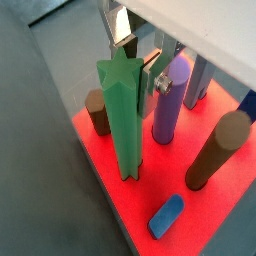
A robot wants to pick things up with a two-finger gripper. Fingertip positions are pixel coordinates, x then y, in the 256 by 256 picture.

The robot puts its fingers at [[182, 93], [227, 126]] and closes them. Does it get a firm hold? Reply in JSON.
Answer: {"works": false, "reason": "finger_hits_object"}

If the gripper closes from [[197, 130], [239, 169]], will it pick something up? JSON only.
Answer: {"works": true}

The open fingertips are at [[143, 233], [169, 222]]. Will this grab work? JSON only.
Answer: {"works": false, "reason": "finger_hits_object"}

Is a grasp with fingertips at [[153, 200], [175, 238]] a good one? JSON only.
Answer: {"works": true}

